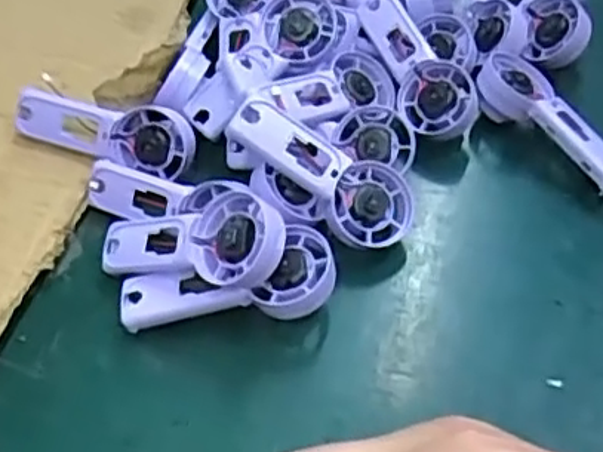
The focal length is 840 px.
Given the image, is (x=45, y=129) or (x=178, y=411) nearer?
(x=178, y=411)

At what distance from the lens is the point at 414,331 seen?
0.375 metres

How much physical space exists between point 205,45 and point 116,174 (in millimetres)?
95

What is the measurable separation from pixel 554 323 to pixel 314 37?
0.185m

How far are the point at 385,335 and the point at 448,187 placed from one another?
0.302ft

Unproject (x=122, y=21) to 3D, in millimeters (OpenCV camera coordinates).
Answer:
(-104, -119, 480)

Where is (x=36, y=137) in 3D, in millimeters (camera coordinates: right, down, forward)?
(-134, -45, 425)

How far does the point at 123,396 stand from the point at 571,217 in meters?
0.225

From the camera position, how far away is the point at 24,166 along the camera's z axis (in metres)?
0.422

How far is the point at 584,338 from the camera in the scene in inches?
14.48

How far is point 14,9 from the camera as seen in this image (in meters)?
0.489

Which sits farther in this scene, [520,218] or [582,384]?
[520,218]

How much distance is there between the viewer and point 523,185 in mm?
430

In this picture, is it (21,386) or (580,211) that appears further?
(580,211)

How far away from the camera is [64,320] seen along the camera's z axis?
0.380 meters

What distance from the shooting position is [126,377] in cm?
36.6

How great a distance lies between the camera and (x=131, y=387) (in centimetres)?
36.5

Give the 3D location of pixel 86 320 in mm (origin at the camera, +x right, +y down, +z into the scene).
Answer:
(-96, 42, 379)

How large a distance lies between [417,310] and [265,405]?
79 mm

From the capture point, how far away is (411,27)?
43.6cm

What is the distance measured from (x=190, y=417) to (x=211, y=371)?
0.021m
